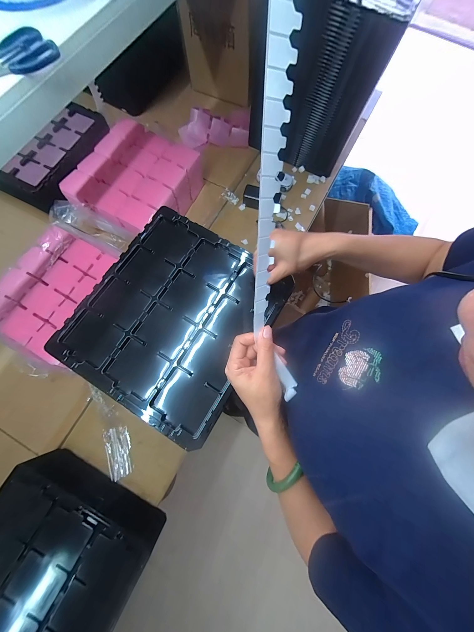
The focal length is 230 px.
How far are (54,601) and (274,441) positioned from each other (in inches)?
21.38

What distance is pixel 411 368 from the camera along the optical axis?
22.6 cm

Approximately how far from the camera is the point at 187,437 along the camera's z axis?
37.9 centimetres

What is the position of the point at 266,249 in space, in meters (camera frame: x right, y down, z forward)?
(0.036, -0.081, 0.278)

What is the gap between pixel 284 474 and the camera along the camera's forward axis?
31.0 cm

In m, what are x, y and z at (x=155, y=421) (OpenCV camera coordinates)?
(-0.137, 0.178, 0.384)

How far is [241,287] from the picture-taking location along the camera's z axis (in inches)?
18.13

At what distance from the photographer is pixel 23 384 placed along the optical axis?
65.8 centimetres

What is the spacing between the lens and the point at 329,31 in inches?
20.40

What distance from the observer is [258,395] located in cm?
30.1

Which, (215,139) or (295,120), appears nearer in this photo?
(295,120)

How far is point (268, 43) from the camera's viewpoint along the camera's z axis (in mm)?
192

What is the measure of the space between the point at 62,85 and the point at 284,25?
40.1 centimetres

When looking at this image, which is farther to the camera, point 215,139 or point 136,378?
point 215,139

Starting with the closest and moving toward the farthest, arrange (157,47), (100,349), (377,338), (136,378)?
(377,338) < (136,378) < (100,349) < (157,47)

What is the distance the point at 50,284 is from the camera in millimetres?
620

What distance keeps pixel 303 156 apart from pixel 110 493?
1172 mm

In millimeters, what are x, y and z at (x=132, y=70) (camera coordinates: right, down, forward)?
(-392, -923, 858)

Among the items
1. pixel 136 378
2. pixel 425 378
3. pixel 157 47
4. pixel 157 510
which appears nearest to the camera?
pixel 425 378

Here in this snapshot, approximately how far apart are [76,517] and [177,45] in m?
1.40

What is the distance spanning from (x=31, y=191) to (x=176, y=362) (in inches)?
28.66

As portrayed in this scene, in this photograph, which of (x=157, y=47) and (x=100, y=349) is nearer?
(x=100, y=349)

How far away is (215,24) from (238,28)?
0.09 meters
